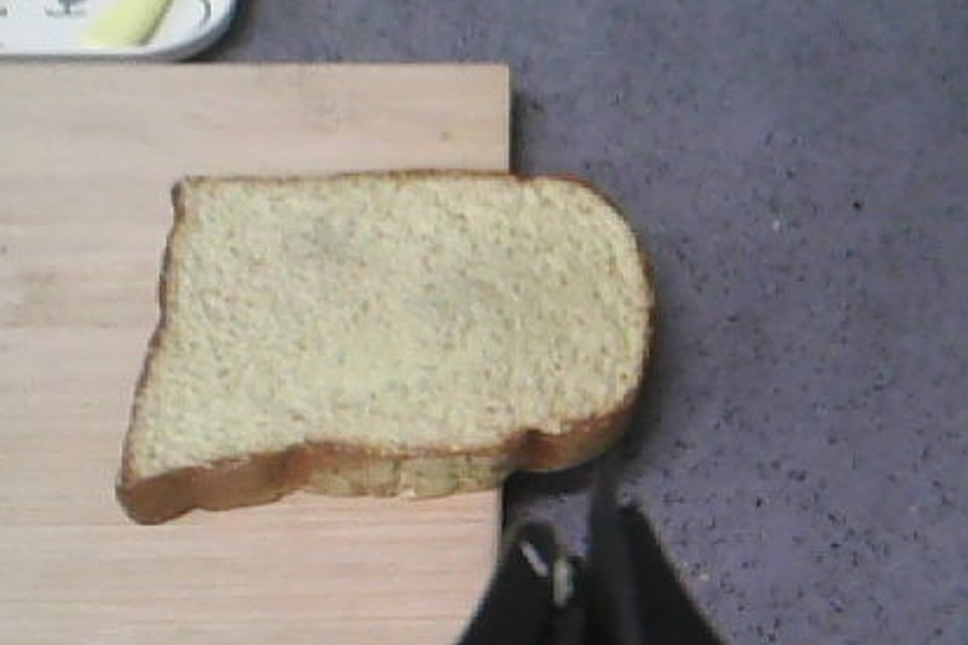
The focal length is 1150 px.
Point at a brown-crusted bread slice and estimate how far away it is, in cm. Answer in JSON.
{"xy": [383, 331], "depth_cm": 32.5}
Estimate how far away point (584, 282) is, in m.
0.339
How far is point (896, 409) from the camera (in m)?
0.350
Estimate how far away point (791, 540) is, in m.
0.319
